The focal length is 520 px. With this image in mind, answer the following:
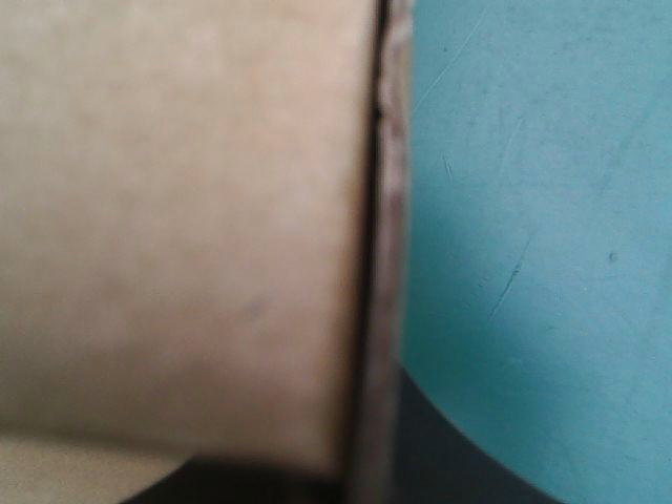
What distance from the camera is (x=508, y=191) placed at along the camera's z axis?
223 millimetres

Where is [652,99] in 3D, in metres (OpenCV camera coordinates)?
(0.129, -0.052, 0.213)

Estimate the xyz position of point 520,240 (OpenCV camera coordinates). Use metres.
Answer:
(0.078, 0.006, 0.219)

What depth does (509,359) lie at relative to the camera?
21.3cm

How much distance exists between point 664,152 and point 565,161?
1.43 inches

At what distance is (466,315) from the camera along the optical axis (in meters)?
0.220

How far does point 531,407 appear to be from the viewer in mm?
209

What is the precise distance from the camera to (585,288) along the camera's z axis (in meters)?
0.210

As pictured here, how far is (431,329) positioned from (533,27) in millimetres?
140

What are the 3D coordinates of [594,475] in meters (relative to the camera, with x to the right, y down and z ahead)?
(0.099, 0.095, 0.200)

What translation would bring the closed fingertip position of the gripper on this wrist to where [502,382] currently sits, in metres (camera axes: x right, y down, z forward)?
(0.067, 0.031, 0.091)

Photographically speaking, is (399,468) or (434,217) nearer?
(399,468)

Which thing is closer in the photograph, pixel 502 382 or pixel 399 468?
pixel 399 468

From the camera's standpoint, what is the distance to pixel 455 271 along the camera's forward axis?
0.735ft

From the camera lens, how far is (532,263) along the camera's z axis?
8.52 inches

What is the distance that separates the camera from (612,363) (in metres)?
0.203

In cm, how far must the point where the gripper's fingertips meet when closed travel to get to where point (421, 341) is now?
10.9

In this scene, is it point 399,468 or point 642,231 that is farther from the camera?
point 642,231

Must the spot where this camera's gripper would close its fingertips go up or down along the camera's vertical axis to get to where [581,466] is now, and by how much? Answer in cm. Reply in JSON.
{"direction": "down", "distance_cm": 6.0}

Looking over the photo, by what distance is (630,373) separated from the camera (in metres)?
0.201

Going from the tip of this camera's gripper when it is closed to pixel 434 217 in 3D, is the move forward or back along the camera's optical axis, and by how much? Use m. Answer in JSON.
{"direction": "forward", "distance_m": 0.108}

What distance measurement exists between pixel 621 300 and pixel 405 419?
0.527 feet

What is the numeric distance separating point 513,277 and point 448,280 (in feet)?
0.087

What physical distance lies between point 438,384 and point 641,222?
0.104 meters

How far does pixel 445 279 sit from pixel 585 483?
0.093m
